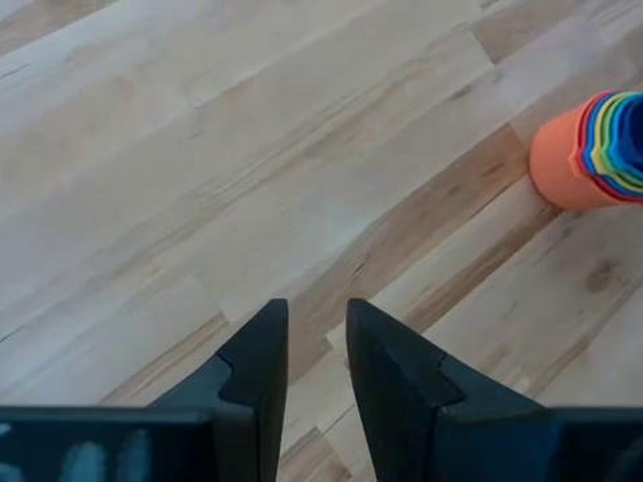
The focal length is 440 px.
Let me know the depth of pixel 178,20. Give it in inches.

11.5

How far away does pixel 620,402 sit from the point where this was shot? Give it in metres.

0.376

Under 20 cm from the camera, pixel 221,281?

No

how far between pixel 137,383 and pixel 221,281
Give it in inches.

3.2

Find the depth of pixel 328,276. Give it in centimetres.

30.7

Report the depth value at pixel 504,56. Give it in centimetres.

37.9

